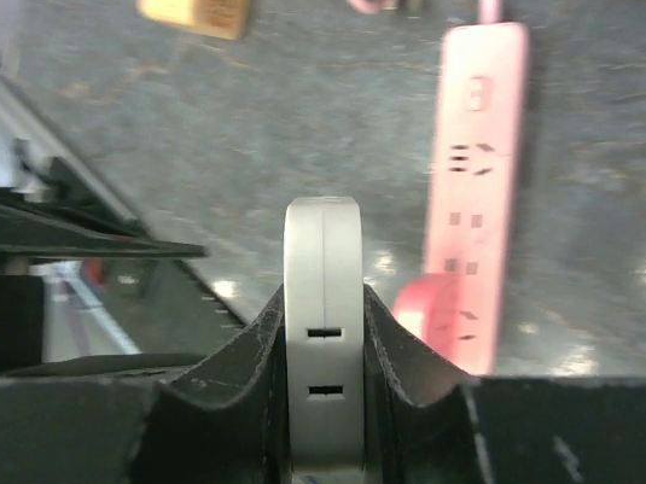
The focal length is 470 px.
**Question:** i need the depth for point column 467, row 354
Round it. Tell me briefly.
**Answer:** That's 28 cm.

**Question:** which one is more distant point column 10, row 0 or point column 281, row 213
Tell me briefly.
**Answer:** Point column 10, row 0 is deeper.

**Question:** Find the depth of point column 313, row 187. Round it. Tell me briefly.
**Answer:** Roughly 36 cm from the viewpoint.

